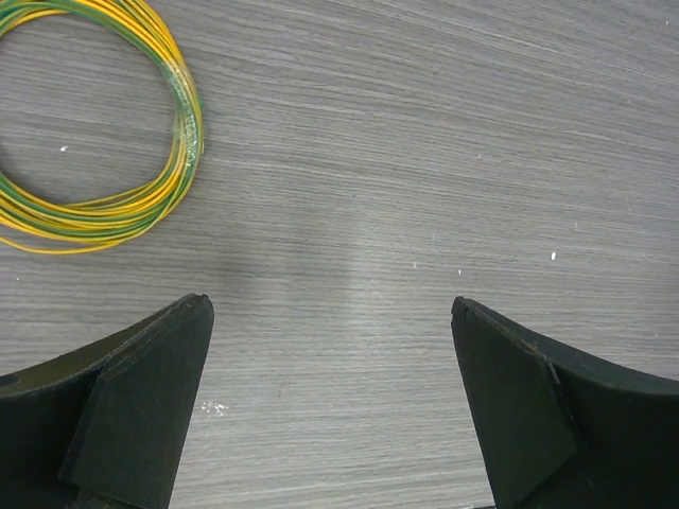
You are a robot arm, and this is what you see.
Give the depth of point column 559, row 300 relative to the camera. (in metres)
0.308 m

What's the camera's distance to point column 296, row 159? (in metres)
0.238 m

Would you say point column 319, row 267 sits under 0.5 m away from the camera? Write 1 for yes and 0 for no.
1

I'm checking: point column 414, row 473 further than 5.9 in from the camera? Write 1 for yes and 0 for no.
1

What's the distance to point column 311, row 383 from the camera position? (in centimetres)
25.3 cm

